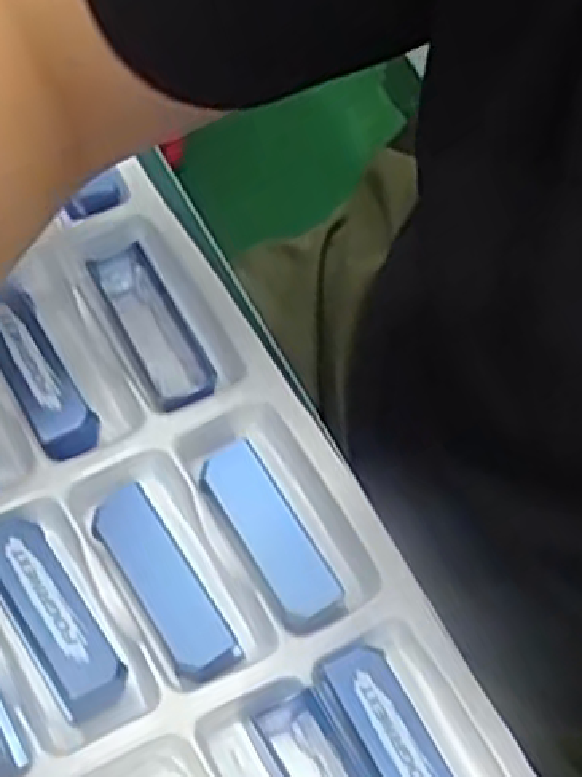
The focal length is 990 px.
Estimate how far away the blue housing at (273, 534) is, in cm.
39.8
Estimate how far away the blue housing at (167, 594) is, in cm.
38.2
